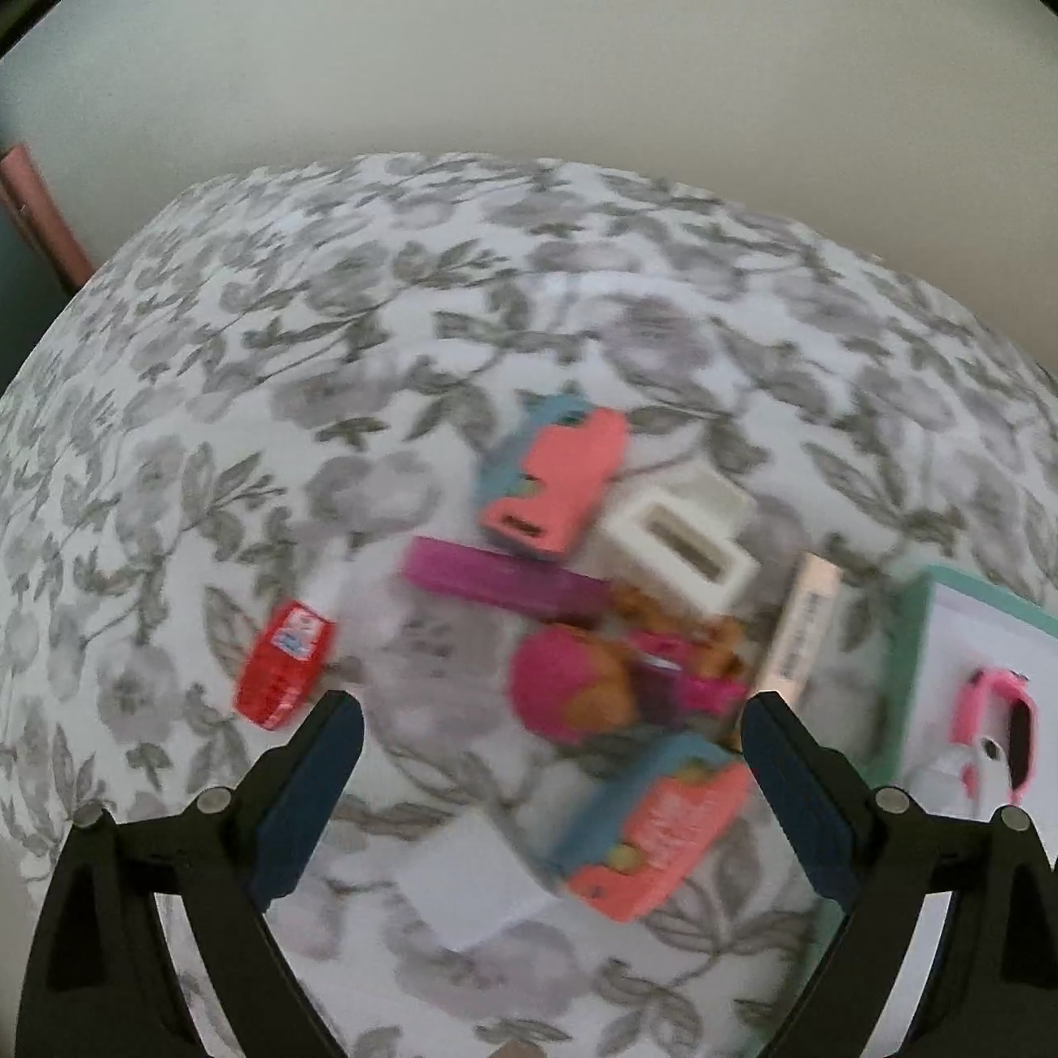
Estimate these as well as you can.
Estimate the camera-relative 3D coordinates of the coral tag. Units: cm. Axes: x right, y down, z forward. (3.6, 8.9, 14.4)
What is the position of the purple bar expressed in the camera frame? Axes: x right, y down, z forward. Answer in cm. (-1.7, 0.9, 19.0)
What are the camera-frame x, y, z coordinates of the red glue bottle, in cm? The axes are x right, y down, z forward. (-10.3, 4.0, 17.1)
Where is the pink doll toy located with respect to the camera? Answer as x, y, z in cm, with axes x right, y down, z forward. (1.3, 3.7, 14.9)
